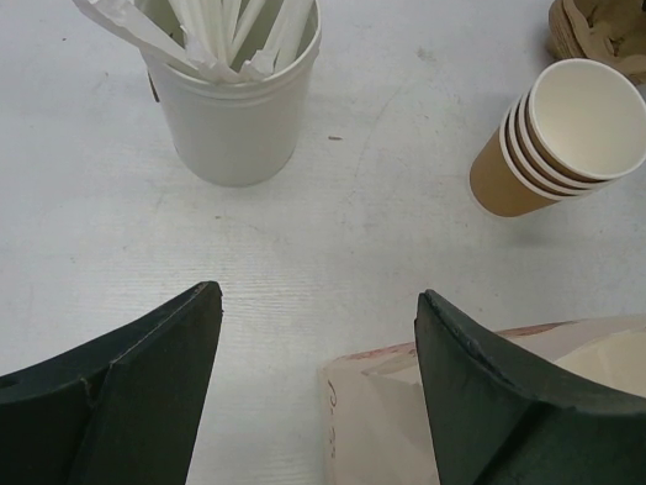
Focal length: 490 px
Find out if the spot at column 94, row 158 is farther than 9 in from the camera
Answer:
yes
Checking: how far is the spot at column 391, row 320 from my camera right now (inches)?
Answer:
15.5 in from the camera.
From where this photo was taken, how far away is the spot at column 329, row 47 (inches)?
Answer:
The depth is 17.8 in.
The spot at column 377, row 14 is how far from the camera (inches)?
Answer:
I'd estimate 18.5 in.
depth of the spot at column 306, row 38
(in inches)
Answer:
I'd estimate 11.7 in.
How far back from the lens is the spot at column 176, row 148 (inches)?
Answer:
Close to 15.4 in.
